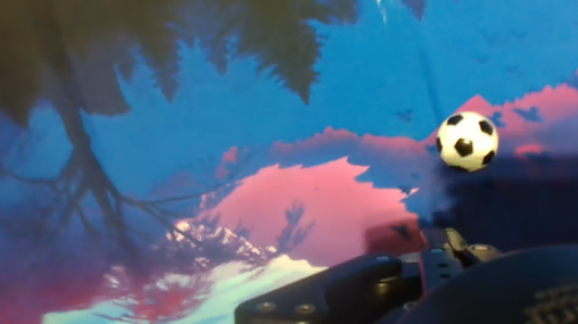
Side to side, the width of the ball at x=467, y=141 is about 3.3 centimeters.
